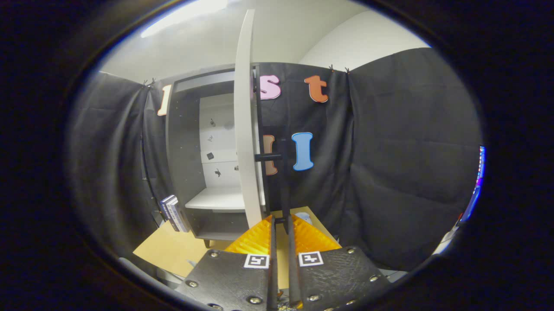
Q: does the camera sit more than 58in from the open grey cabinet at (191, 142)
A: no
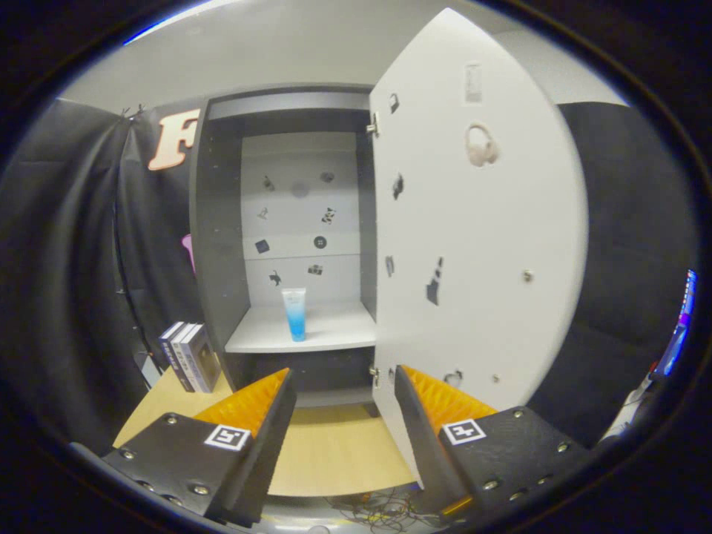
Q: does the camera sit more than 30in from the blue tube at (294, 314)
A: no
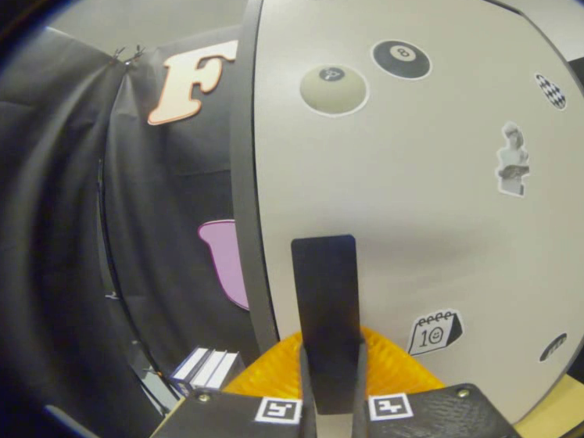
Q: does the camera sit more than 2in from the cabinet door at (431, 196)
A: yes
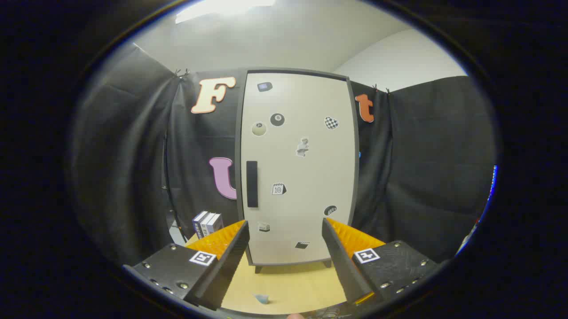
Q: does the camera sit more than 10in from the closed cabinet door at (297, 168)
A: yes
